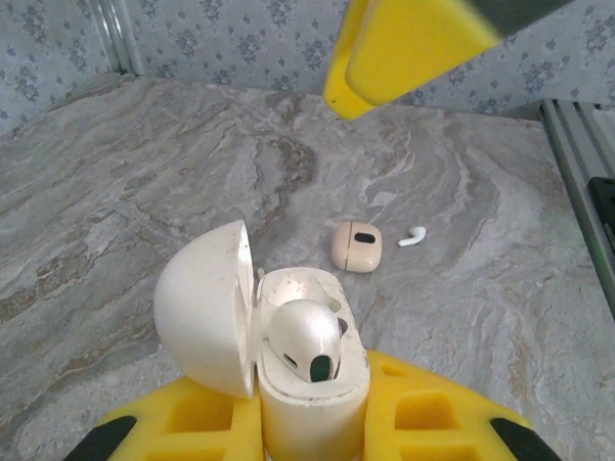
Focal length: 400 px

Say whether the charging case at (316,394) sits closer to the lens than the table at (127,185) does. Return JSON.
{"result": true}
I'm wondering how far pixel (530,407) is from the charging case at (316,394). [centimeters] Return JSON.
{"result_cm": 28.7}
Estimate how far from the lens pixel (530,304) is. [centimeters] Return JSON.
{"result_cm": 34.7}
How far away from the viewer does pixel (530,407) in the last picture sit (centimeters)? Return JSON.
{"result_cm": 28.4}
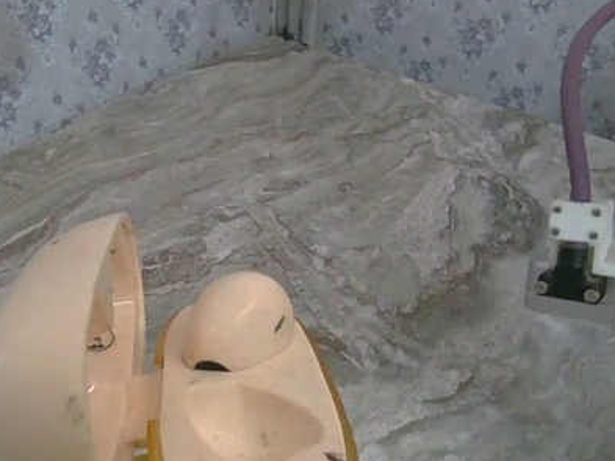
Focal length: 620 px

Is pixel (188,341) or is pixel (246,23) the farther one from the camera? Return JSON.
{"result": "pixel (246,23)"}
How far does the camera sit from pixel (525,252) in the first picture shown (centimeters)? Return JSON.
{"result_cm": 39.1}
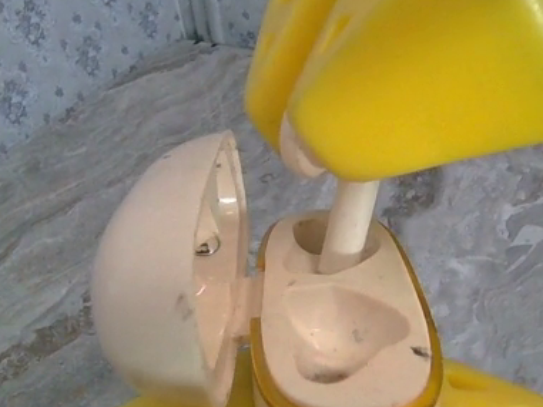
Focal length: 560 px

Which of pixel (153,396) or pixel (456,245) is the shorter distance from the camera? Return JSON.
{"result": "pixel (153,396)"}
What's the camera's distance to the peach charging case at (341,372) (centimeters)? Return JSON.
{"result_cm": 6.3}
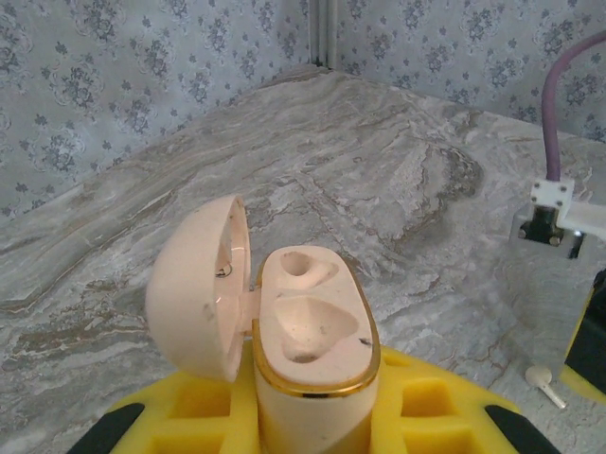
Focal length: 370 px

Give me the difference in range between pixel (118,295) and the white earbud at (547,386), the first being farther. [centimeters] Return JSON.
{"result_cm": 7.1}
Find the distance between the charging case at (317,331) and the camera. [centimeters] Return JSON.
{"result_cm": 6.8}
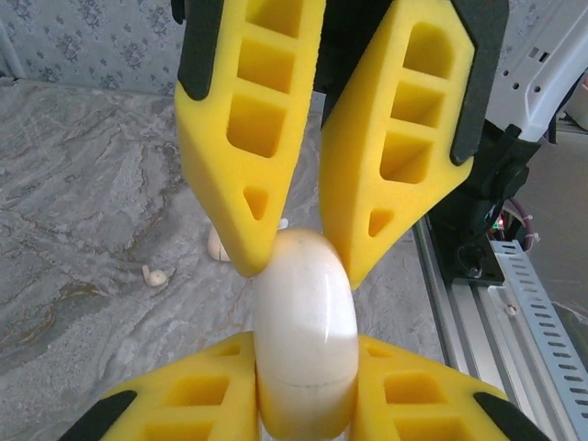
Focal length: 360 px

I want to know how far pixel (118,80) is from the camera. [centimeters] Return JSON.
{"result_cm": 68.0}
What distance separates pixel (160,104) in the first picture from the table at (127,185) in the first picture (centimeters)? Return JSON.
{"result_cm": 19.4}
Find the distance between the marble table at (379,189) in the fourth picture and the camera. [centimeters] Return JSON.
{"result_cm": 45.2}
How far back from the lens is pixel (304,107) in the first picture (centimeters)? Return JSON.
{"result_cm": 59.0}
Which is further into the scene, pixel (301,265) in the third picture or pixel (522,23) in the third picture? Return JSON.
{"result": "pixel (301,265) in the third picture"}
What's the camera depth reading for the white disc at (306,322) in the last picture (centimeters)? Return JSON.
{"result_cm": 6.6}
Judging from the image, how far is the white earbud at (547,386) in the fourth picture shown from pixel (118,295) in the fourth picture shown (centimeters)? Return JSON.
{"result_cm": 37.0}
